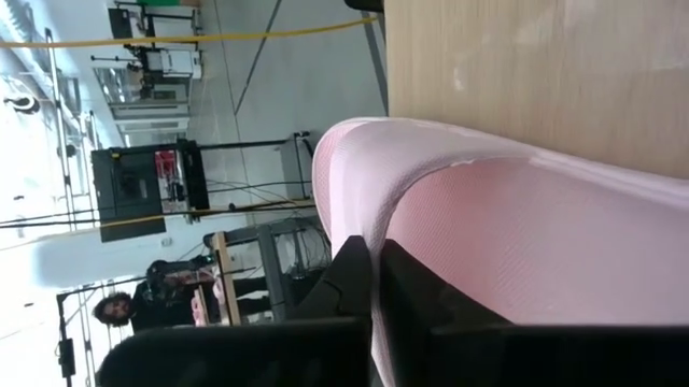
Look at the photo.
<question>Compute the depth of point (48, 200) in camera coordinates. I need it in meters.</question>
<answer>4.38 m</answer>
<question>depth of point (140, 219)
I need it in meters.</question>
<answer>2.23 m</answer>
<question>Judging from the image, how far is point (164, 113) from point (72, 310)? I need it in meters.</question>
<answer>3.90 m</answer>
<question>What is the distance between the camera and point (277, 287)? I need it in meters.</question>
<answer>2.36 m</answer>
